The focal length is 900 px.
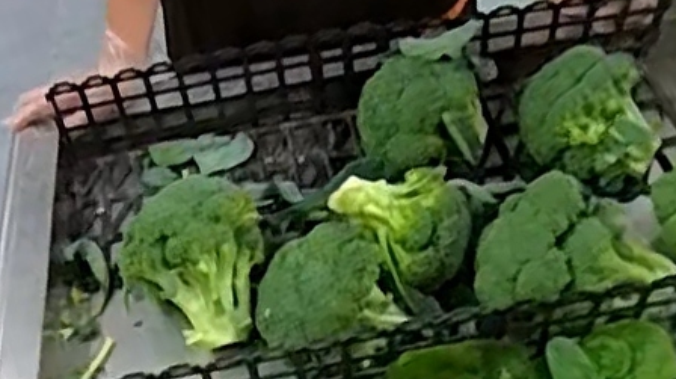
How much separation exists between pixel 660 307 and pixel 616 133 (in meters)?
0.193

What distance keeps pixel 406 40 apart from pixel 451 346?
0.379m

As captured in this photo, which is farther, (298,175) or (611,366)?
(298,175)

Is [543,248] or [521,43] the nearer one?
[543,248]

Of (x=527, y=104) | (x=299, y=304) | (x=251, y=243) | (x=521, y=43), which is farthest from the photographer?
(x=521, y=43)

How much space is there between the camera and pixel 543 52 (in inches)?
40.47

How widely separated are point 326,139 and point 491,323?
38.4cm

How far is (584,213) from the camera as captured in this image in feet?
2.563

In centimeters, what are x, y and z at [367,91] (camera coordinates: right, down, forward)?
(2.8, -10.1, 95.0)

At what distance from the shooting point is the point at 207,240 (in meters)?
0.795

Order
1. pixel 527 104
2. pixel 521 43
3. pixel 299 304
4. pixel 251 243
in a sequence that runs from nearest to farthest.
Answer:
1. pixel 299 304
2. pixel 251 243
3. pixel 527 104
4. pixel 521 43

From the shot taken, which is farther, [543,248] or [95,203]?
[95,203]

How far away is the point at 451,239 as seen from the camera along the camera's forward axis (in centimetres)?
80.2

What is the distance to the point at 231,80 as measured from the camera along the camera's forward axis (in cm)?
99.6

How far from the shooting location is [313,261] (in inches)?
29.39

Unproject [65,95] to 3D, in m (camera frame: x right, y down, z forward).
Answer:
(-0.296, -0.102, 0.950)

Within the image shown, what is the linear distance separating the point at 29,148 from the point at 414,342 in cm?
51.4

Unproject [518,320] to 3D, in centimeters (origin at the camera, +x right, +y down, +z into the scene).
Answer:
(13.7, 10.2, 71.5)

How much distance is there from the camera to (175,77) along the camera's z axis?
3.194 feet

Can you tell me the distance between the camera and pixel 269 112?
101.9cm

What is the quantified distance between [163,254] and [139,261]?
0.026m

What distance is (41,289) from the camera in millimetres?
826

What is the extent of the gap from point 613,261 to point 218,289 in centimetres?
33.5
